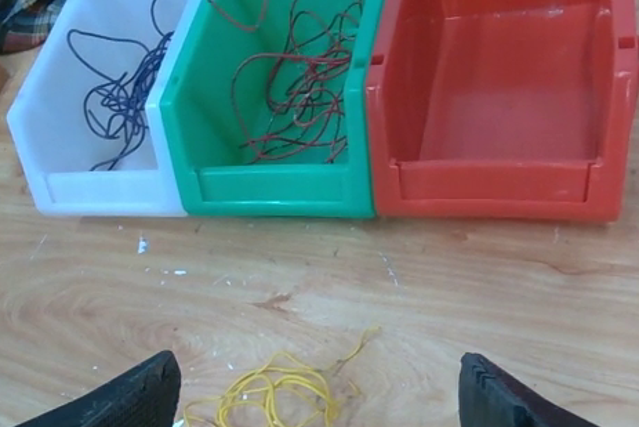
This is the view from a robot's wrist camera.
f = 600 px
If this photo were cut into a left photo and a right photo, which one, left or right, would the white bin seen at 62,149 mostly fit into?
left
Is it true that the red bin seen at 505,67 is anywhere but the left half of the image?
yes
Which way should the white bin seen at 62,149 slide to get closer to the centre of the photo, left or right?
right
